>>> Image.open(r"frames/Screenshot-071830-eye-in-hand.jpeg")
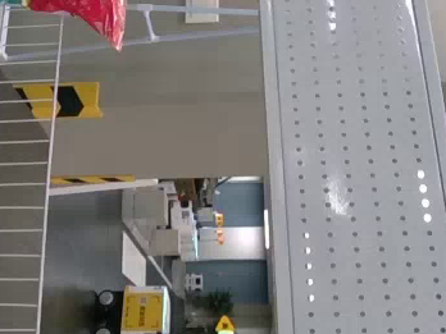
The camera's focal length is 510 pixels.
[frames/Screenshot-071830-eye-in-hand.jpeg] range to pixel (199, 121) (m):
1.9
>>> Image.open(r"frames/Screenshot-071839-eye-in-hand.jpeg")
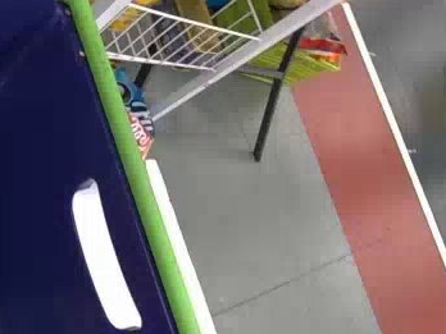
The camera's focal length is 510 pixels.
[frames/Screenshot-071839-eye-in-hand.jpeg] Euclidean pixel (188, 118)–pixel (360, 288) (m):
0.8
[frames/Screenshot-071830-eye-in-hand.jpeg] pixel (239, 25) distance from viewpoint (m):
1.8
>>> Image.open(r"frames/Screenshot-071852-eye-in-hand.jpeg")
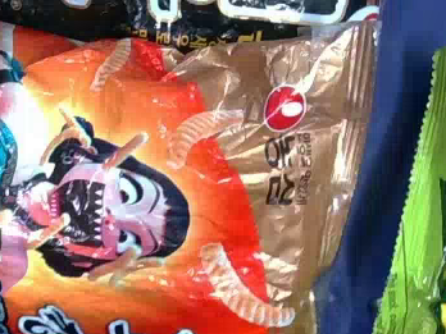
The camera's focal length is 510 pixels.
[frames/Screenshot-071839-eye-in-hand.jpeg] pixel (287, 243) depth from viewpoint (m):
1.4
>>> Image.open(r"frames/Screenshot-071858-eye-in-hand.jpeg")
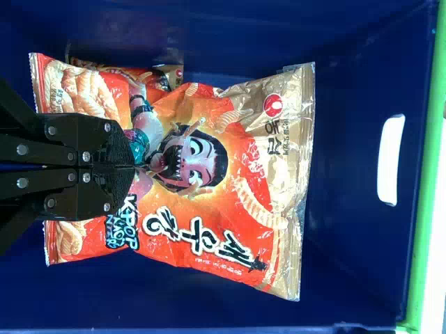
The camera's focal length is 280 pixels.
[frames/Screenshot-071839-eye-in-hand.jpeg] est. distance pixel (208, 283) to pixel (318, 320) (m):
0.5
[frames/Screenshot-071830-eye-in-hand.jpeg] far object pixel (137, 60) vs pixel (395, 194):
pixel (137, 60)
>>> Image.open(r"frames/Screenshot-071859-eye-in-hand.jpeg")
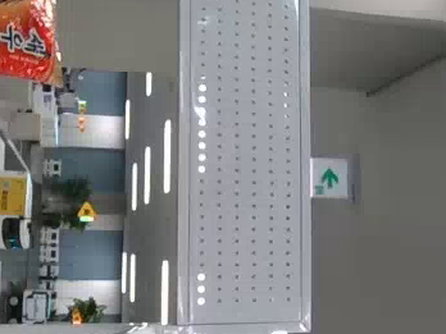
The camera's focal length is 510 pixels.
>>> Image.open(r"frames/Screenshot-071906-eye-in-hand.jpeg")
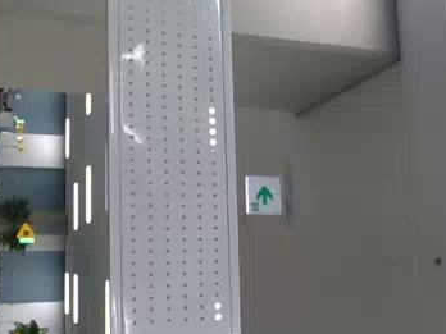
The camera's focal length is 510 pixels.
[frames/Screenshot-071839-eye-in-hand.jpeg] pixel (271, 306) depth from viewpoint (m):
1.3
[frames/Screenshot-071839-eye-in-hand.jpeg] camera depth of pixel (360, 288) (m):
1.7
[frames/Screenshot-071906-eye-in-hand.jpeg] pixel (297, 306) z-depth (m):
2.8
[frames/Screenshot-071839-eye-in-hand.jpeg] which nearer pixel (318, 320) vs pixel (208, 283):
pixel (208, 283)
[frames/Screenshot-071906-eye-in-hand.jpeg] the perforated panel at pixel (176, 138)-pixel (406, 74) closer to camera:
perforated panel at pixel (176, 138)
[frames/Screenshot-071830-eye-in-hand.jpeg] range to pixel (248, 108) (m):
1.8
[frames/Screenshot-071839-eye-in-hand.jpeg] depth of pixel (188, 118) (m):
1.3
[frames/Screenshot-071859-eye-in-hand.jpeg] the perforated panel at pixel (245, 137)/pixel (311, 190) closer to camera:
perforated panel at pixel (245, 137)
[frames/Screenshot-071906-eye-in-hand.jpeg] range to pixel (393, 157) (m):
2.2
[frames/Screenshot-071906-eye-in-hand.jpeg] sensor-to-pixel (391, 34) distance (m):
2.2
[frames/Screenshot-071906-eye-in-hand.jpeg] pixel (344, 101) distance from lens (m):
2.6
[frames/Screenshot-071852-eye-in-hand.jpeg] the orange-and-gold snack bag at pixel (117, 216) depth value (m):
0.2
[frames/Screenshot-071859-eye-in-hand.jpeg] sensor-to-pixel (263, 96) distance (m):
0.7
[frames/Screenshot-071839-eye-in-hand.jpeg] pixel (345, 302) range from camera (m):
1.6
